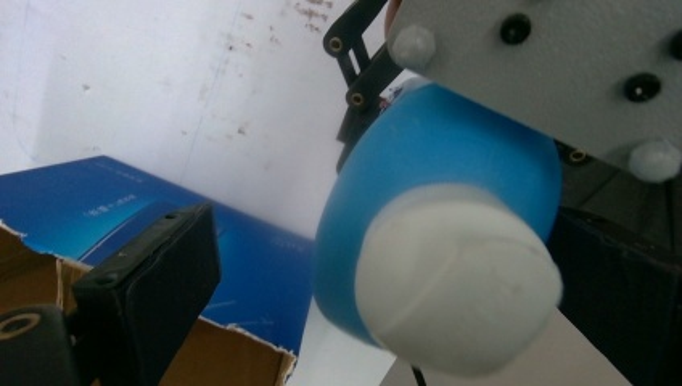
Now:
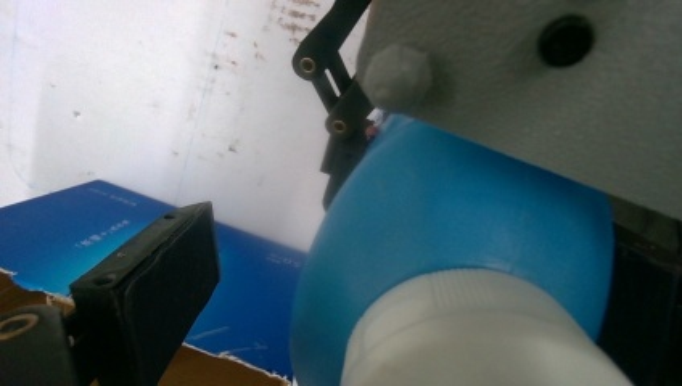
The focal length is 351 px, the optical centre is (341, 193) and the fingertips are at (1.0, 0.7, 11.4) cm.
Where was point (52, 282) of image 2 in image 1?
[62, 245]
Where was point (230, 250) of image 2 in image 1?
[235, 230]
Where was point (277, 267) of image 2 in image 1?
[281, 250]
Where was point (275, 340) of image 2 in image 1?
[280, 316]
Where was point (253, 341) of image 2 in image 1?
[259, 316]
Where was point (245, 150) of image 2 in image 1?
[254, 133]
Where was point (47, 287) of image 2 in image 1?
[57, 250]
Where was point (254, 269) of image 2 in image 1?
[259, 250]
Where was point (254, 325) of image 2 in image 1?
[261, 301]
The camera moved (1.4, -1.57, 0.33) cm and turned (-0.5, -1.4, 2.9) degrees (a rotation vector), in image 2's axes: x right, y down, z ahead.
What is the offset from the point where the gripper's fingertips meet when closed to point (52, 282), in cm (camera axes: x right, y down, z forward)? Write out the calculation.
Match in image 1: (62, 245)
Lens distortion: small
Corrected for the turn = (62, 245) rotated by (0.5, 1.4, -2.9) degrees = (79, 254)
Disparity in y = 254 - 282 = -28 px
Pixels from centre = 254 - 193 = 61 px
Depth = (focal length · move down - pixels from centre · move ahead) / disparity = (351 · (-1.57) - 61 · 0.33) / (-28) = (-551.07 - 20.13) / (-28) = -571.2 / (-28) = 20.4 cm
Right of the camera ≈ -17.0 cm
Down from the camera ≈ 5.2 cm
Offset = (right, down, depth) - fingertips = (-17.0, 5.2, 20.4) - (1.0, 0.7, 11.4) = (-18.0, 4.5, 9.0) cm
Would closing now pinch that exact spot? no
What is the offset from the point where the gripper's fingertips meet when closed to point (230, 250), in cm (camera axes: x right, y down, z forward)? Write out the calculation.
Match in image 1: (235, 230)
Lens distortion: small
Corrected for the turn = (235, 230) rotated by (0.5, 1.4, -2.9) degrees = (246, 232)
Disparity in y = 232 - 250 = -18 px
Pixels from centre = 232 - 193 = 39 px
Depth = (focal length · move down - pixels from centre · move ahead) / disparity = (351 · (-1.57) - 39 · 0.33) / (-18) = (-551.07 - 12.87) / (-18) = -563.94 / (-18) = 31.3 cm
Right of the camera = (x - centre x) · depth / focal length = (230 - 341) · 31.3 / 351 = -9.9 cm
Down from the camera = (y - centre y) · depth / focal length = (250 - 193) · 31.3 / 351 = 5.1 cm
Offset = (right, down, depth) - fingertips = (-9.9, 5.1, 31.3) - (1.0, 0.7, 11.4) = (-10.9, 4.4, 19.9) cm
Would closing now pinch that exact spot? no
